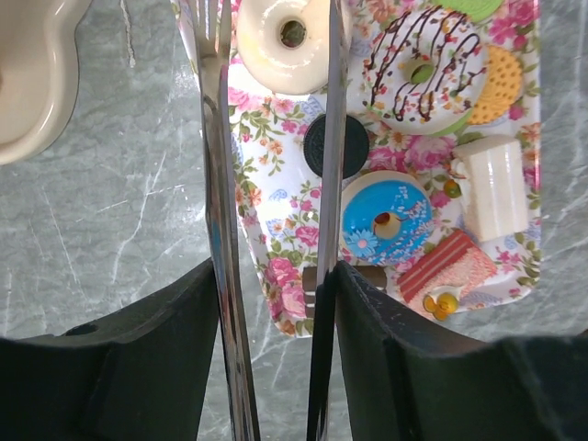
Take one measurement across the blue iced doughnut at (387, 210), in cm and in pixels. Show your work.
Actual size ≈ 6.6 cm
Edges: (386, 171), (386, 265)
Apparent size = 265 − 171 = 94 px
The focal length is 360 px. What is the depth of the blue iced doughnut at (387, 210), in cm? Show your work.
Depth = focal length × actual size / apparent size = 360 × 6.6 / 94 = 25.3 cm
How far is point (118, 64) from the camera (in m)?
0.250
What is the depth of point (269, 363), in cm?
34.1
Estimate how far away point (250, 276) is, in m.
0.307
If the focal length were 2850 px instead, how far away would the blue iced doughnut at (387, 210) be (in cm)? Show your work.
Depth = focal length × actual size / apparent size = 2850 × 6.6 / 94 = 200.1 cm
